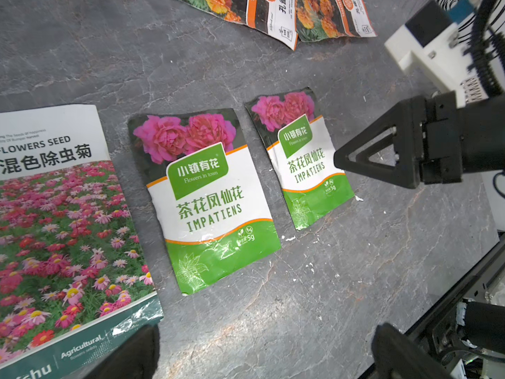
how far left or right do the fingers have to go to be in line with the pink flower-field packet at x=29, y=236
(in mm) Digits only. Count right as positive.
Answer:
-159
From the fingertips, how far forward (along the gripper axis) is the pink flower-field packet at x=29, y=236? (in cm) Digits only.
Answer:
6.8
